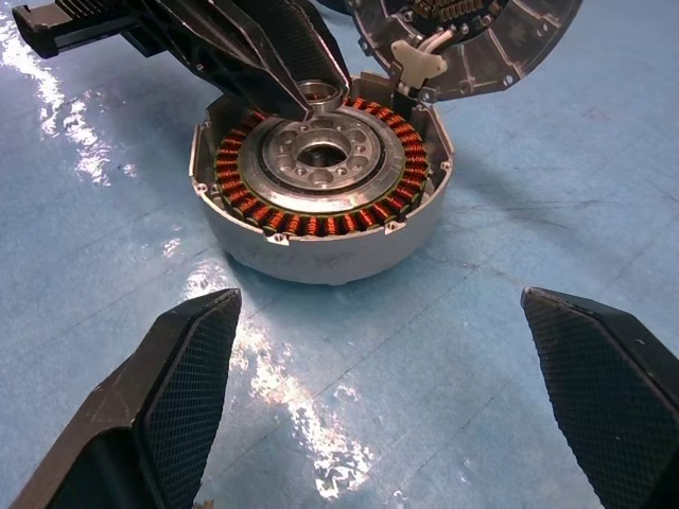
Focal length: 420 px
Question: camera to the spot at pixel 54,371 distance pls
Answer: approximately 14.2 centimetres

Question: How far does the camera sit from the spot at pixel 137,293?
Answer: approximately 15.8 centimetres

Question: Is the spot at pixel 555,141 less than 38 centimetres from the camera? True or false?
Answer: true

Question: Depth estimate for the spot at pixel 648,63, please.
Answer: approximately 23.0 centimetres

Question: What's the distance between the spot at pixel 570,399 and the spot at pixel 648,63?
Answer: approximately 23.6 centimetres

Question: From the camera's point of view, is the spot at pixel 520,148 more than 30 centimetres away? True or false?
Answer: false

